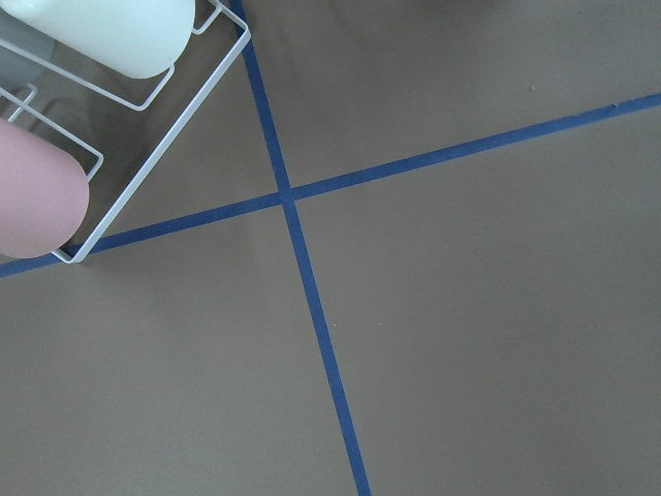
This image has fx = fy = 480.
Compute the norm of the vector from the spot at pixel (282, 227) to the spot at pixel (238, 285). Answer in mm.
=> 57
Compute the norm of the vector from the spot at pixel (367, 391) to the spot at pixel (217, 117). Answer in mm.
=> 244
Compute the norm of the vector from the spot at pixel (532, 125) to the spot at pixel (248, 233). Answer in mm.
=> 236
